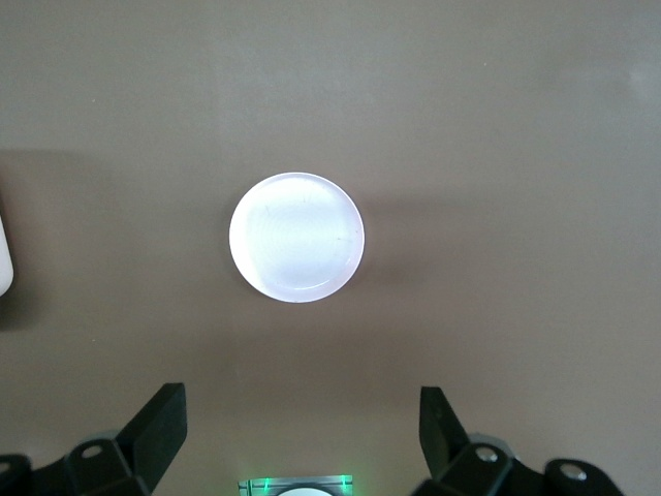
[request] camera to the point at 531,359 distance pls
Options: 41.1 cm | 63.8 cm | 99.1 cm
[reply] 63.8 cm
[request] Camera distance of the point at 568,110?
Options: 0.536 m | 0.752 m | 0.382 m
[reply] 0.536 m
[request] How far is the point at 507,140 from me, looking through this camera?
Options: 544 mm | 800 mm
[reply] 544 mm
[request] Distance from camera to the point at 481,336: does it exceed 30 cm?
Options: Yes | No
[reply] Yes
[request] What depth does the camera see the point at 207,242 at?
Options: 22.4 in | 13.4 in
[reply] 22.4 in
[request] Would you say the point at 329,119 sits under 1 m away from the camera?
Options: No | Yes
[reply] Yes
